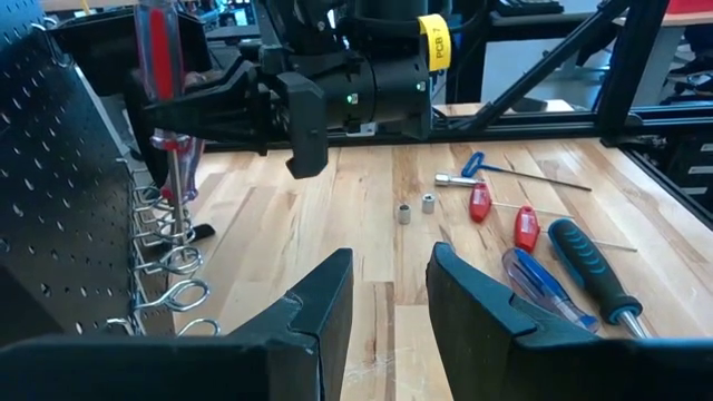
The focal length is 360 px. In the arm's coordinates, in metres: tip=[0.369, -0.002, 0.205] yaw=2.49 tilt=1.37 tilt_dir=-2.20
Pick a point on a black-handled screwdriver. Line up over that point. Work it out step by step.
Black-handled screwdriver: at (583, 260)
Spot straight below the gripper: below the picture
Gap right in the picture ≈ 0.191 m
Gap up in the picture ≈ 0.185 m
Picture right, in the arm's axes = (cos(yaw), sin(yaw)) = (cos(2.49), sin(2.49)) = (-0.795, 0.606)
Picture up, in the arm's axes = (-sin(yaw), cos(yaw)) = (-0.606, -0.795)
Move = gap right * picture right + gap up * picture up = 0.191 * (-0.795, 0.606) + 0.185 * (-0.606, -0.795) = (-0.264, -0.031) m
Target = tip + move = (0.369, -0.002) + (-0.264, -0.031) = (0.105, -0.033) m
Distance to move = sqrt((-0.264)^2 + (-0.031)^2) = 0.266 m
Lined up before the move (within 0.02 m)? 0.266 >= 0.02, so no
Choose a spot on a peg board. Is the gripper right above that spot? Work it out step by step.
Peg board: at (65, 263)
Spot straight below the gripper: below the picture
Gap right in the picture ≈ -0.154 m
Gap up in the picture ≈ 0.046 m
Picture right, in the arm's axes = (cos(yaw), sin(yaw)) = (cos(2.49), sin(2.49)) = (-0.795, 0.606)
Picture up, in the arm's axes = (-sin(yaw), cos(yaw)) = (-0.606, -0.795)
Move = gap right * picture right + gap up * picture up = -0.154 * (-0.795, 0.606) + 0.046 * (-0.606, -0.795) = (0.095, -0.130) m
Target = tip + move = (0.369, -0.002) + (0.095, -0.130) = (0.464, -0.132) m
Distance to move = sqrt(0.095^2 + (-0.130)^2) = 0.161 m
Lined up (within 0.02 m)? 0.161 >= 0.02, so no
